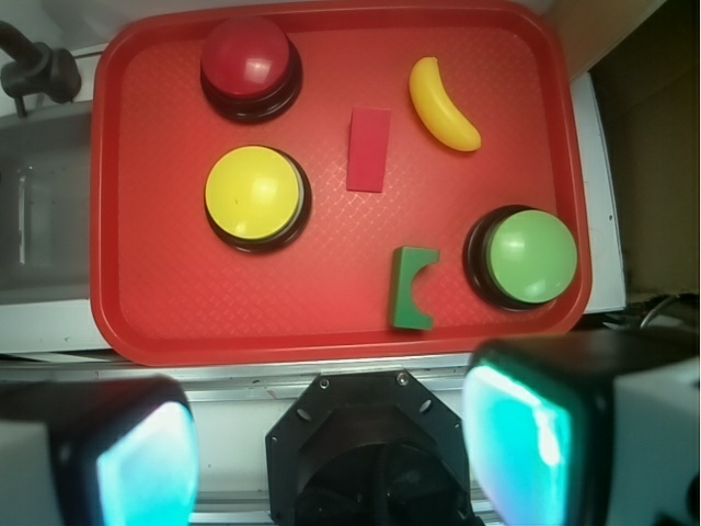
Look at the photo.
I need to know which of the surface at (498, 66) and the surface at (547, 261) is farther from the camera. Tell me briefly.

My answer is the surface at (498, 66).

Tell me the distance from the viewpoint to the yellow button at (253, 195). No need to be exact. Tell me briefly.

10 inches.

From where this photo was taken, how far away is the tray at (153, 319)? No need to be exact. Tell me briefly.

11 inches or so.

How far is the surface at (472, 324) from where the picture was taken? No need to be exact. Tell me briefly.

Maybe 11 inches.

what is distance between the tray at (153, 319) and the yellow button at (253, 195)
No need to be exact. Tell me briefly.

That's roughly 5 inches.

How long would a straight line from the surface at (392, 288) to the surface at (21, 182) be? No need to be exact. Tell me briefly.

14 inches

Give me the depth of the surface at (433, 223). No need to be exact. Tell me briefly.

Close to 12 inches.

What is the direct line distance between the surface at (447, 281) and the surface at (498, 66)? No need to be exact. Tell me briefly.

About 8 inches apart.

